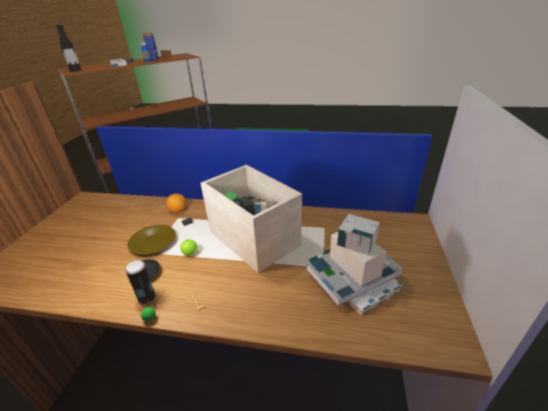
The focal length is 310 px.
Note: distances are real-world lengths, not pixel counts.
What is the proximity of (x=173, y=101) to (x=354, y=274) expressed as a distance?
196.8 centimetres

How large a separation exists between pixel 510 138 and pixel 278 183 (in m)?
0.642

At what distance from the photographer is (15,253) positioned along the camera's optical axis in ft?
3.825

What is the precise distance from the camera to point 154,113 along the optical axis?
2091 millimetres

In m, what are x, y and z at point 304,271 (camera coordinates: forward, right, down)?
(1.034, 0.100, 0.216)

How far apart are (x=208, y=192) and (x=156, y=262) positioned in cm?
29.7

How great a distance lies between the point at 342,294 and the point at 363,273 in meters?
0.085

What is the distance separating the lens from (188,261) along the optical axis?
3.588 ft

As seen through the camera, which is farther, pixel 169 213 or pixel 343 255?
pixel 169 213

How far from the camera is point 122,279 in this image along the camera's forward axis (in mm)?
1035

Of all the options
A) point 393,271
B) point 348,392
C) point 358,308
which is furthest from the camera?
point 348,392

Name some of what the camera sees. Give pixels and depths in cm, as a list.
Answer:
- plate (151,239): 119.8 cm
- can (140,282): 89.7 cm
- box (358,234): 86.2 cm

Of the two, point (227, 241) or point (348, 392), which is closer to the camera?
point (227, 241)

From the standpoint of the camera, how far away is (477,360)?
76.1cm

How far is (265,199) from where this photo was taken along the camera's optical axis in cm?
118.3

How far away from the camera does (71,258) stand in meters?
1.133

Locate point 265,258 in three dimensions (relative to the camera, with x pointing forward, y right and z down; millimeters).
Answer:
(1029, -27, 172)

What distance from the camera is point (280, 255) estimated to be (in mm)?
1078
